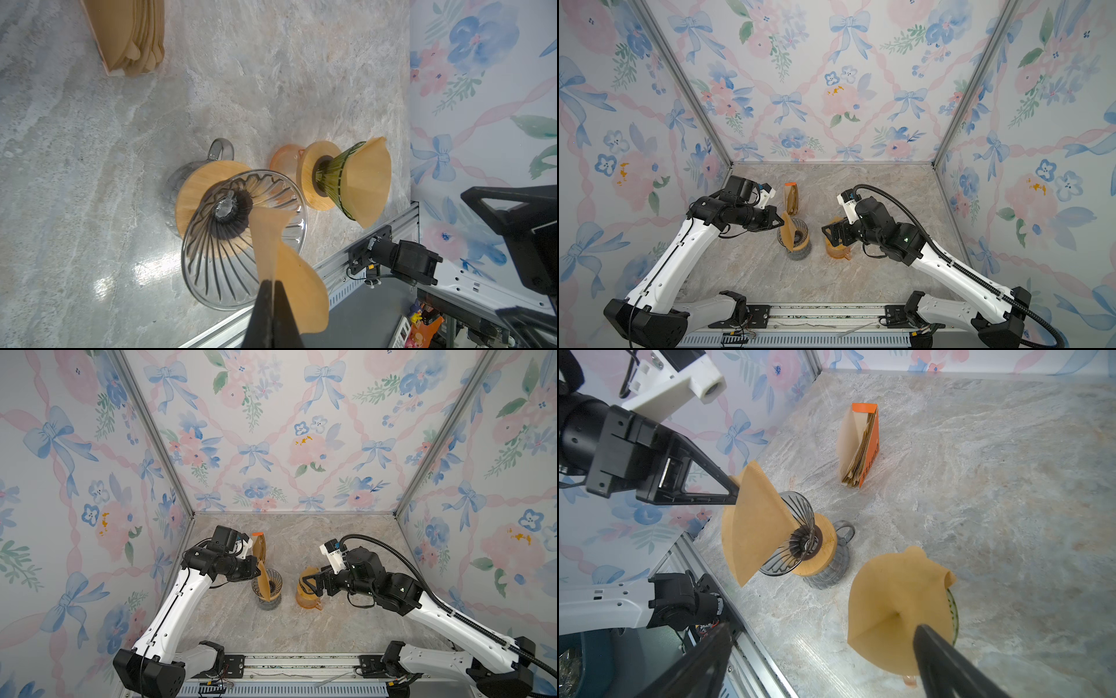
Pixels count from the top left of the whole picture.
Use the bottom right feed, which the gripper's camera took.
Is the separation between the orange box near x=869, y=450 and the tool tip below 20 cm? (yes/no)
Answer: No
